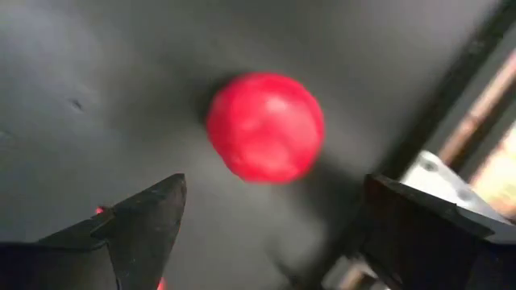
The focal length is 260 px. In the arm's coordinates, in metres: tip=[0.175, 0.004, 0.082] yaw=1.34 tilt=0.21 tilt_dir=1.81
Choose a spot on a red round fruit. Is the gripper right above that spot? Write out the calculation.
Red round fruit: pixel (265, 124)
Going straight down, the gripper lands at: (262, 158)
Offset right in the picture ≈ 0.002 m
Offset up in the picture ≈ 0.019 m
Picture right, in the arm's axes = (cos(yaw), sin(yaw)) = (cos(1.34), sin(1.34)) = (0.229, 0.973)
Picture up, in the arm's axes = (-sin(yaw), cos(yaw)) = (-0.973, 0.229)
Move = offset right × picture right + offset up × picture up = 0.002 × (0.229, 0.973) + 0.019 × (-0.973, 0.229) = (-0.018, 0.006) m
Target = tip + move = (0.175, 0.004) + (-0.018, 0.006) = (0.157, 0.010) m
Distance to move = √((-0.018)² + 0.006²) = 0.019 m
Lined up (within 0.02 m)? 0.019 < 0.02, so yes
